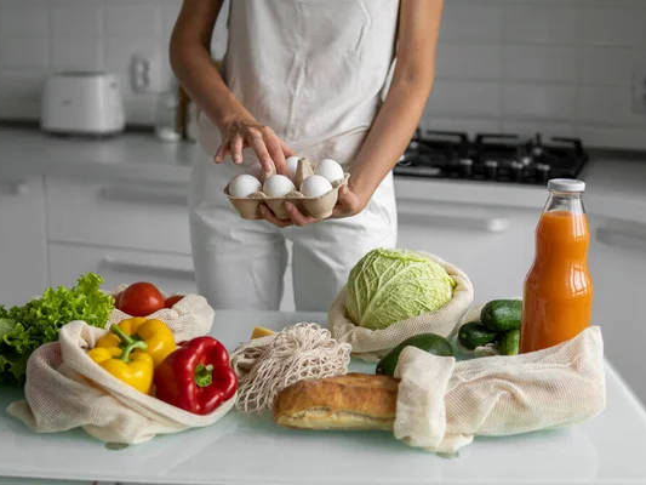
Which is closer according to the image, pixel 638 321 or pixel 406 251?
pixel 406 251

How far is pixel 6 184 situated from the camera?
2.84 metres

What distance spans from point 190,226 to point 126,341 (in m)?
0.77

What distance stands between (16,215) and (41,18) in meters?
0.81

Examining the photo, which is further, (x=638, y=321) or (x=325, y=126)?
(x=638, y=321)

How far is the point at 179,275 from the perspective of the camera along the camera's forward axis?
276cm

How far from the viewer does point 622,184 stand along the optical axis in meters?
2.52

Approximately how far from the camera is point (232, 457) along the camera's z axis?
114cm

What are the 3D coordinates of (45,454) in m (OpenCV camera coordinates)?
(-0.32, 0.24, 1.14)

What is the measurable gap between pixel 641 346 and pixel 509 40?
1.02m

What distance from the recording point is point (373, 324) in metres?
1.47

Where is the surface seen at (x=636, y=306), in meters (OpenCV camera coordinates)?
(0.76, 0.15, 2.41)

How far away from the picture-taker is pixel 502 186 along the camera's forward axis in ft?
8.09

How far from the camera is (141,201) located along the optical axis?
9.02ft

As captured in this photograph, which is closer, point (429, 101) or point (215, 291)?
point (215, 291)

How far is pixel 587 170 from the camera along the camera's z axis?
2699 millimetres

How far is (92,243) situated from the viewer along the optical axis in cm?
282

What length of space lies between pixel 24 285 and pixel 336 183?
5.38ft

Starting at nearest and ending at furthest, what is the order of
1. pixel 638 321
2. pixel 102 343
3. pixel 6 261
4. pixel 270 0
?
pixel 102 343 → pixel 270 0 → pixel 638 321 → pixel 6 261

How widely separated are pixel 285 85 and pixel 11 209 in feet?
4.23

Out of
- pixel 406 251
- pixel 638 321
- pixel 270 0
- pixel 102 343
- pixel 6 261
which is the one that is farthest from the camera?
pixel 6 261

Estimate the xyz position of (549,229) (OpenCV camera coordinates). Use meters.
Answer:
(0.30, -0.02, 1.31)

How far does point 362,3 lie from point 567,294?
2.58ft
